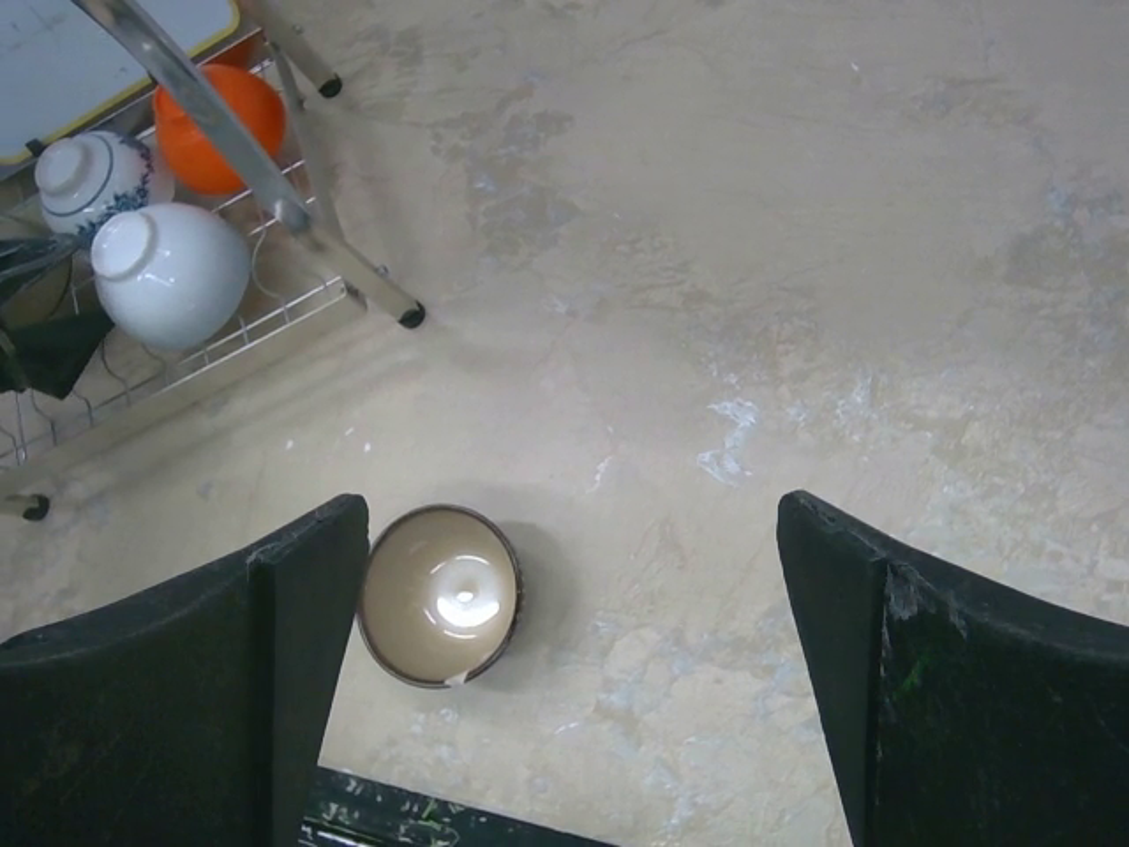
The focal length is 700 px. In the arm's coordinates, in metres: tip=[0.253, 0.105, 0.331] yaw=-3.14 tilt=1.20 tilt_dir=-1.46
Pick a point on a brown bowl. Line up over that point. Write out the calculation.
Brown bowl: at (441, 595)
Spot straight below the gripper: (704, 595)
Gap right in the image ≈ -0.184 m
Gap up in the image ≈ 0.003 m
Image right, in the arm's axes = (cos(yaw), sin(yaw)) = (cos(-3.14), sin(-3.14)) = (-1.000, -0.002)
Image up, in the arm's axes = (-sin(yaw), cos(yaw)) = (0.002, -1.000)
Move = gap right × image right + gap up × image up = -0.184 × (-1.000, -0.002) + 0.003 × (0.002, -1.000) = (0.184, -0.003) m
New position = tip + move = (0.253, 0.105) + (0.184, -0.003) = (0.437, 0.102) m
Distance to move = √(0.184² + (-0.003)²) = 0.184 m
Lined up before moving (within 0.02 m)? 0.184 ≥ 0.02, so no
